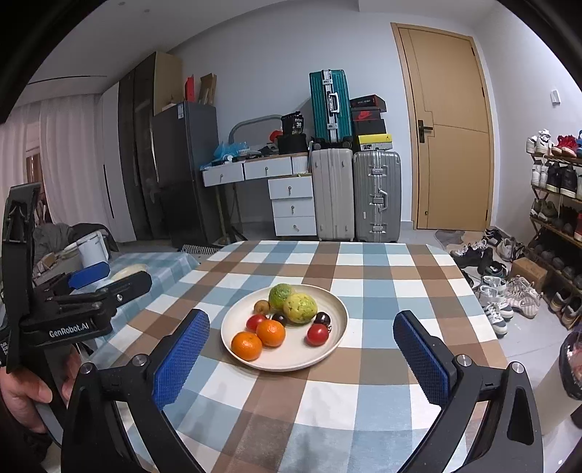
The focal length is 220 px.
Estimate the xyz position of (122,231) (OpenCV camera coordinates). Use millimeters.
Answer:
(-2752, -291, 2597)

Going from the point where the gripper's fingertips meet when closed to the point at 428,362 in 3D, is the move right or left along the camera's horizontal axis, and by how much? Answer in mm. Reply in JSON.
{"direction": "right", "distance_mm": 51}

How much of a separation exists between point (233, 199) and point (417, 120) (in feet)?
6.908

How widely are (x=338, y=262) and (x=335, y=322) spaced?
0.237 m

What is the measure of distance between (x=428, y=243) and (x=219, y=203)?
205.6 cm

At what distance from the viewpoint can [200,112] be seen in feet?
5.930

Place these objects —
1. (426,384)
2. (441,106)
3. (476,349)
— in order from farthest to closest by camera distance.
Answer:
(441,106) > (476,349) > (426,384)

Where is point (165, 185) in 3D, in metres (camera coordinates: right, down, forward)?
(-1.482, -0.714, 2.029)

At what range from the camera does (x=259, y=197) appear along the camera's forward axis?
2214mm

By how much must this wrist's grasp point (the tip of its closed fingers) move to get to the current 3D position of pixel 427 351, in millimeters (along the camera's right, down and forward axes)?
(51, 5, -55)

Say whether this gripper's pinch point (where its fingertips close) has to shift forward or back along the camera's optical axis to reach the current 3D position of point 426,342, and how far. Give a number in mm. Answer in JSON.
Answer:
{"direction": "back", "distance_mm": 50}

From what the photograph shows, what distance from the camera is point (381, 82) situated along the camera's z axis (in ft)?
5.383

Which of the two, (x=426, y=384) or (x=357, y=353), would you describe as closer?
(x=426, y=384)

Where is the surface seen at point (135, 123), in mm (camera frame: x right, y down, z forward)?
(-2063, -1589, 1847)

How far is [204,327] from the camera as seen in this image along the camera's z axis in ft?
0.336

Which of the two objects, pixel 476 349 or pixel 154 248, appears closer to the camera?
pixel 476 349

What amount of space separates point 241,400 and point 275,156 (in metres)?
1.759

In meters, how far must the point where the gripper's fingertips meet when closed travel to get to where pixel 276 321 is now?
0.208

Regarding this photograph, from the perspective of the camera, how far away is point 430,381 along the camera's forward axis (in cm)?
6.7

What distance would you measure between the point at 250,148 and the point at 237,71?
1.008m

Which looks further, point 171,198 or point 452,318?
point 171,198

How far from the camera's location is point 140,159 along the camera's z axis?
2.028m

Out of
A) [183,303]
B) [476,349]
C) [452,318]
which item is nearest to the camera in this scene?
[476,349]

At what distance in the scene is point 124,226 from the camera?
8.348ft

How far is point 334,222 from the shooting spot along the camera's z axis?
1.805 metres

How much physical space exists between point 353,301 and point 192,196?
2.042 m

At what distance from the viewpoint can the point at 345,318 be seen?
34.0 centimetres
